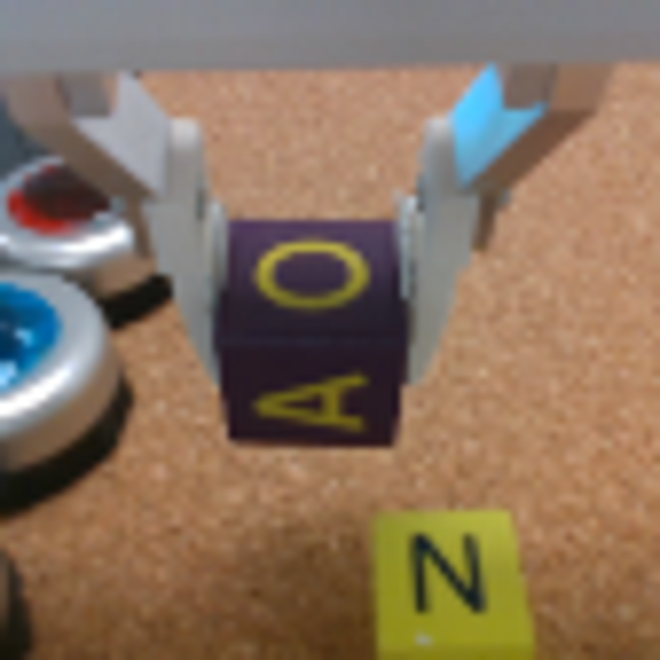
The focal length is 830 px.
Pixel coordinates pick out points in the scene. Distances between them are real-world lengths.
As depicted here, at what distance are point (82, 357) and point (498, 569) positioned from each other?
12.7 centimetres

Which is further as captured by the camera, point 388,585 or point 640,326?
point 640,326

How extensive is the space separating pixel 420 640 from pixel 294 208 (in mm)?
210

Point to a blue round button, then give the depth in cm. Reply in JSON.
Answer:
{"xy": [35, 365], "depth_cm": 23.1}

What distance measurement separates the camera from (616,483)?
0.805ft

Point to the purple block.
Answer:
(326, 341)

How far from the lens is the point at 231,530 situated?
0.237m

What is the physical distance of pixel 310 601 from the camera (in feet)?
0.726

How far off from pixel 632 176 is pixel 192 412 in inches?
8.51

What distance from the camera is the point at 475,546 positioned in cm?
19.4

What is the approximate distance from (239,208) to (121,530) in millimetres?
157

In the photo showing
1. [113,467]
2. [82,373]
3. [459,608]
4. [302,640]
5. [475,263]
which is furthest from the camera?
[475,263]

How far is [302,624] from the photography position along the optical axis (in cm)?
21.7

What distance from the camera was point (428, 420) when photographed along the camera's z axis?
264 millimetres

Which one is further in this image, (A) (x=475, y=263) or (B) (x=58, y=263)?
(A) (x=475, y=263)

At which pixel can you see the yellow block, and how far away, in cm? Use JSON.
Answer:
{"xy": [443, 577], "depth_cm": 18.8}

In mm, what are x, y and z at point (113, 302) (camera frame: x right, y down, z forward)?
(-81, -11, 301)

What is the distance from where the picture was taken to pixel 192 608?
0.220 metres

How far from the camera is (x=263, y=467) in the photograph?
25.3 cm

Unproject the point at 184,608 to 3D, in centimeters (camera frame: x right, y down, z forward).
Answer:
(-4.1, 7.4, 22.1)
